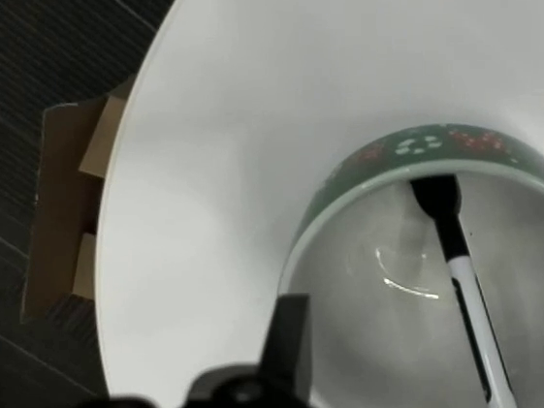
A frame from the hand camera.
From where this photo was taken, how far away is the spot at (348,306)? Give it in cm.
30.0
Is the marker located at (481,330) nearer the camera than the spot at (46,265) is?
yep
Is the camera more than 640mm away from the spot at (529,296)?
nope
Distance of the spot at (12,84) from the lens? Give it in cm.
110.5
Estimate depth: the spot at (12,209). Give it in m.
1.187
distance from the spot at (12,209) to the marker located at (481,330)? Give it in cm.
104.3
